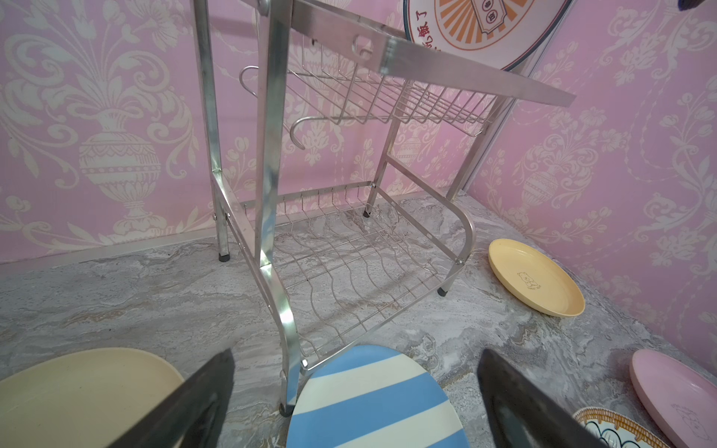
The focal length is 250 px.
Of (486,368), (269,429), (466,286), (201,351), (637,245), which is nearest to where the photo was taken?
(486,368)

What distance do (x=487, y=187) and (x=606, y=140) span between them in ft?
0.99

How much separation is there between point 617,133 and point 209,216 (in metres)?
0.91

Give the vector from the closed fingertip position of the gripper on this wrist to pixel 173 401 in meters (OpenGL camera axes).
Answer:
(-0.048, 0.005, 0.027)

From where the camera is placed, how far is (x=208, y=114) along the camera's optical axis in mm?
271

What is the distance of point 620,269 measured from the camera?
2.037 feet

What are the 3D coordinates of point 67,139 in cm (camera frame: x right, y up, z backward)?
(-34.0, 8.9, -29.6)

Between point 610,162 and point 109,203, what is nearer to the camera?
point 109,203

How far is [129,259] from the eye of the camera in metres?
0.36

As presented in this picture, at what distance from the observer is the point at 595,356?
0.45 metres

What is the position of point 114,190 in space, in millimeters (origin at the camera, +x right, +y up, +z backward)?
(-337, 38, -350)

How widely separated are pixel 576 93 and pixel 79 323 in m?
1.03

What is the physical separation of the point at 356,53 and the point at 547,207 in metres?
0.83

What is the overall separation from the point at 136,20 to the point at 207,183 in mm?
206

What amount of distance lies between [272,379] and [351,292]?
0.16 meters

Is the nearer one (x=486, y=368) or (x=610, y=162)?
(x=486, y=368)

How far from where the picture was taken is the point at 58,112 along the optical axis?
280 mm

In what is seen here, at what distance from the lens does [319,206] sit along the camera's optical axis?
55.8 centimetres

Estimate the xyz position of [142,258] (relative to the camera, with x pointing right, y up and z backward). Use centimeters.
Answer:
(-31.1, -5.3, -36.6)

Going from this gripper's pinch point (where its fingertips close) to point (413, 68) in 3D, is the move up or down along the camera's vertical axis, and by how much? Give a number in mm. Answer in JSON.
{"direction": "up", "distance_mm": 109}

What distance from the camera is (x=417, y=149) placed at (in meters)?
0.67

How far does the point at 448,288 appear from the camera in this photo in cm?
45.1

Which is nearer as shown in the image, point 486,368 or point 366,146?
point 486,368

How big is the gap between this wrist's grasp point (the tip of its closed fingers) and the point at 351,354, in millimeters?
263

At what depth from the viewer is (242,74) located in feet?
1.16

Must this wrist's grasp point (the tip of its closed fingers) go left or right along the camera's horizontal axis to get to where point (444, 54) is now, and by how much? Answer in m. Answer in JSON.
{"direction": "right", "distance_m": 0.040}

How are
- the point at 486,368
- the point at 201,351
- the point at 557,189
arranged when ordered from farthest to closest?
1. the point at 557,189
2. the point at 201,351
3. the point at 486,368
